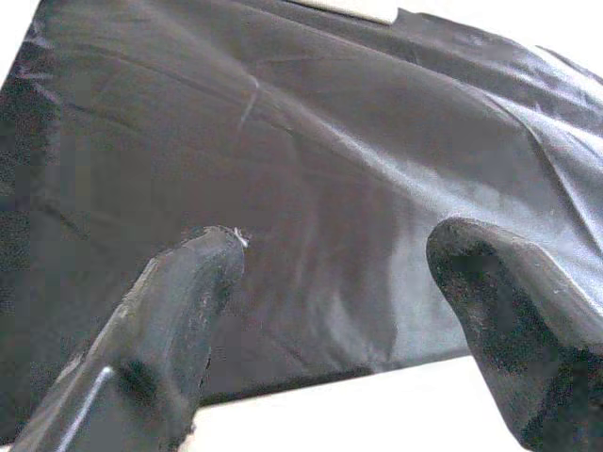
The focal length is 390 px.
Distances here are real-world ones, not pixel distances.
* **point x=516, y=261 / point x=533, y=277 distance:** 0.5 cm.
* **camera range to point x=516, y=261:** 7.0 cm.
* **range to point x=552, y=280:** 6.6 cm.
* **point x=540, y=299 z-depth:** 6.3 cm.
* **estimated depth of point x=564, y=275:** 6.9 cm.
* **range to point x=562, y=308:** 6.1 cm.
